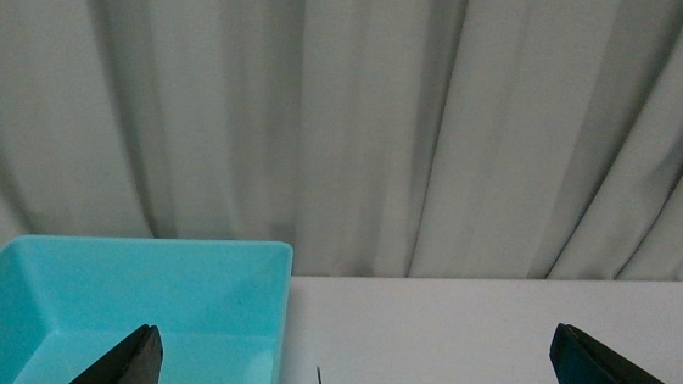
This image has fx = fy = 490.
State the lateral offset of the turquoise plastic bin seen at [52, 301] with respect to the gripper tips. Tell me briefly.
9.4 in to the left, approximately.
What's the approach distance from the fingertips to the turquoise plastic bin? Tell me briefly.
Roughly 10.7 in.
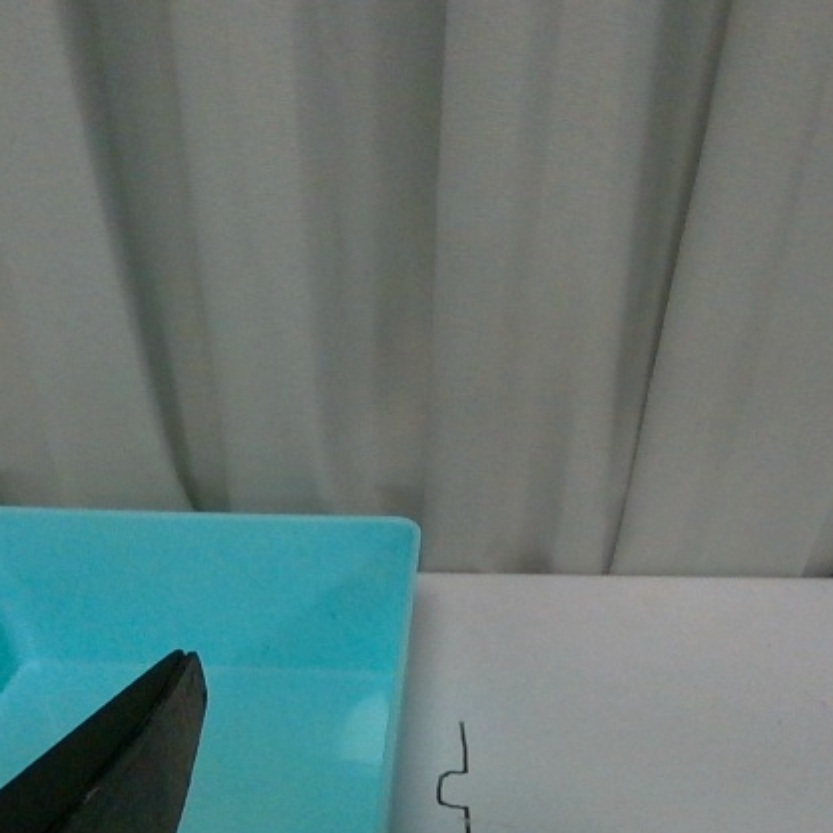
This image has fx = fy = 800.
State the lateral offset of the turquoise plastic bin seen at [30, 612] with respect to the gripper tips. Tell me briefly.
9.3 in to the left, approximately.
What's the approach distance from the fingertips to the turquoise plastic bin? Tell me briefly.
Roughly 10.7 in.
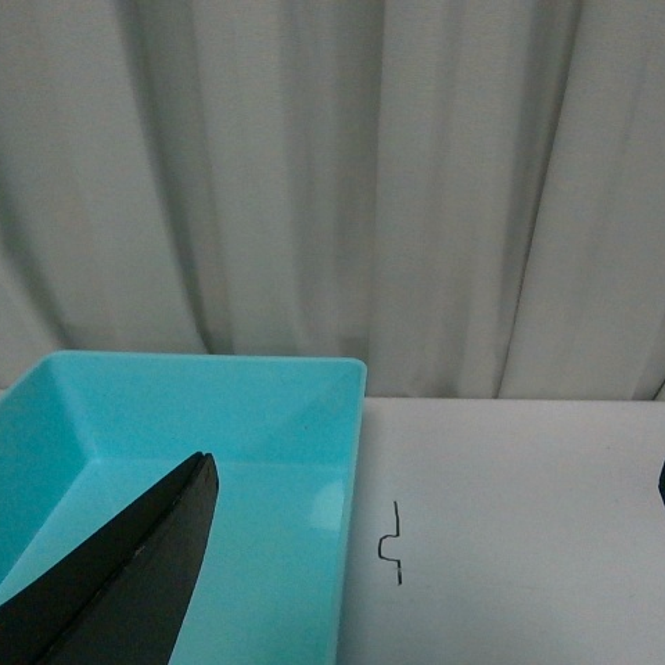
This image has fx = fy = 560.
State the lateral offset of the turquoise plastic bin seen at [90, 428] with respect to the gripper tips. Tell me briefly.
9.5 in to the left, approximately.
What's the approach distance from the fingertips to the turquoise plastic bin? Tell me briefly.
Roughly 10.7 in.
